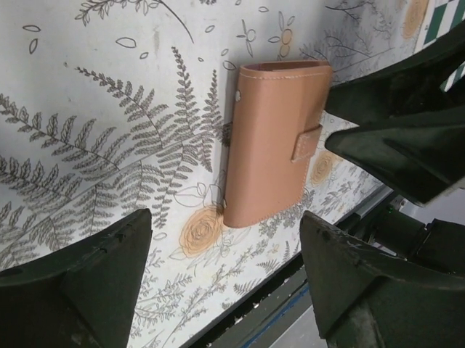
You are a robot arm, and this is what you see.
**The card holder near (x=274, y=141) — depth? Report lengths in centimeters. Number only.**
19.0

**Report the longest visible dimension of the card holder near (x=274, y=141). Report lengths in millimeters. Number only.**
108

